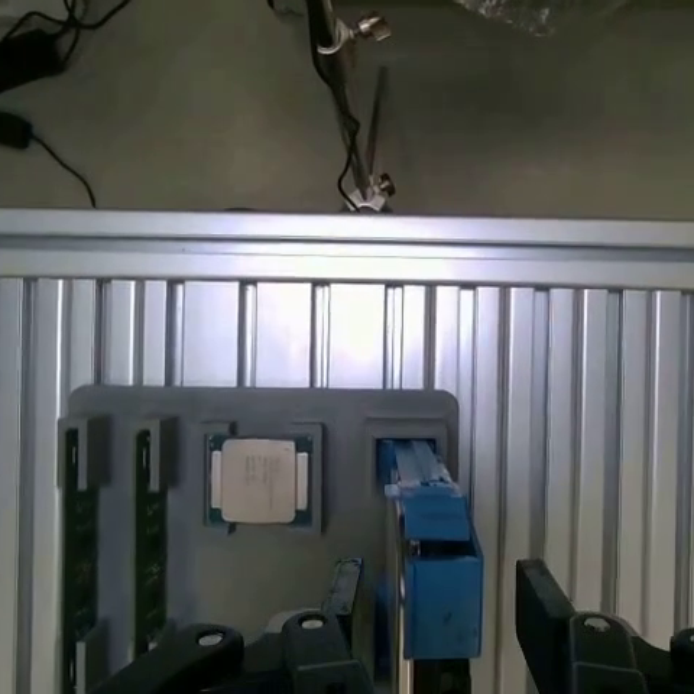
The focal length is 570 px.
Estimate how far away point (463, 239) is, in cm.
30.6
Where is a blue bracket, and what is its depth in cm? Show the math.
Pixel: (443, 570)
Opposite edges: (406, 552), (477, 542)
Size in the image = sqrt((477 - 406)**2 + (552 - 542)**2) = 72 px
Actual size ~ 1.9 cm
Distance = focal length * actual size / size in the image = 570 * 1.9 / 72 = 15.0 cm
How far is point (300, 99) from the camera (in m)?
1.165
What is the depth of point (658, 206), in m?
1.162
